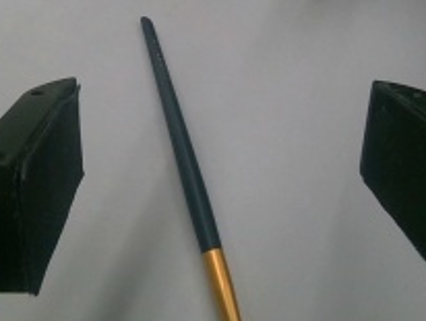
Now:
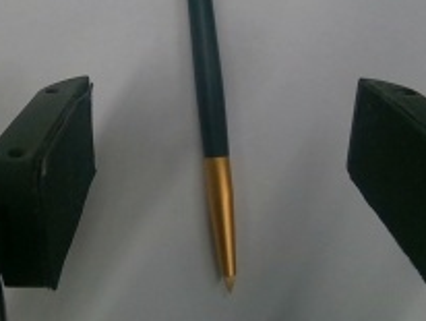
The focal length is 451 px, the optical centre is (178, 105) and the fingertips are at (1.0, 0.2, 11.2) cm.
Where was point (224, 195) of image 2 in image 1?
[224, 288]
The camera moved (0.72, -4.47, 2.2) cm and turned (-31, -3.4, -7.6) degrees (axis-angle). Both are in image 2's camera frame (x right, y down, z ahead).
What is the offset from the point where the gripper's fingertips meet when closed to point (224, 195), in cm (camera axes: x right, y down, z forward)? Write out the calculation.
In image 1: (224, 288)
Lens distortion: small
Without the rotation = (224, 288) rotated by (31, 3.4, 7.6) degrees = (241, 41)
Shift in y = 41 − 195 = -154 px
Pixels from centre = 41 − 105 = -64 px
Depth = (focal length × move down − pixels from centre × move ahead) / shift = (451 × (-4.47) − (-64) × 2.2) / (-154) = (-2015.97 − (-140.8)) / (-154) = -1875.17 / (-154) = 12.2 cm
Right of the camera = (x − centre x) × depth / focal length = (224 − 178) × 12.2 / 451 = 1.2 cm
Down from the camera = (y − centre y) × depth / focal length = (195 − 105) × 12.2 / 451 = 2.4 cm
From the fingertips = (right, down, depth) − fingertips = (1.2, 2.4, 12.2) − (1.0, 0.2, 11.2) = (0.2, 2.2, 1.0) cm
Between the fingers? no
